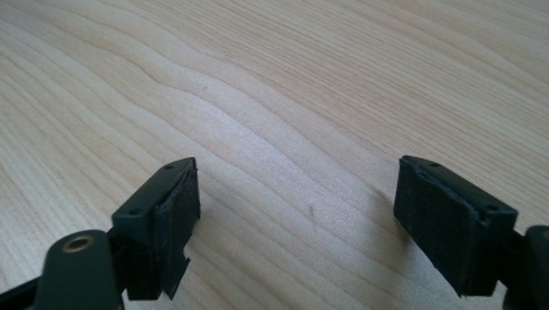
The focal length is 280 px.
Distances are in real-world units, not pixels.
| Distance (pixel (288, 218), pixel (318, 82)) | 6.9 cm |
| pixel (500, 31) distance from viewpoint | 15.5 cm |
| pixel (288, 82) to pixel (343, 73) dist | 2.8 cm |
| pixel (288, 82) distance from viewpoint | 13.6 cm |
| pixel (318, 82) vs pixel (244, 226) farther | Pixel (318, 82) |
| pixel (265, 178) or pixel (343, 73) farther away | Pixel (343, 73) |
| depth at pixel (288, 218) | 10.3 cm |
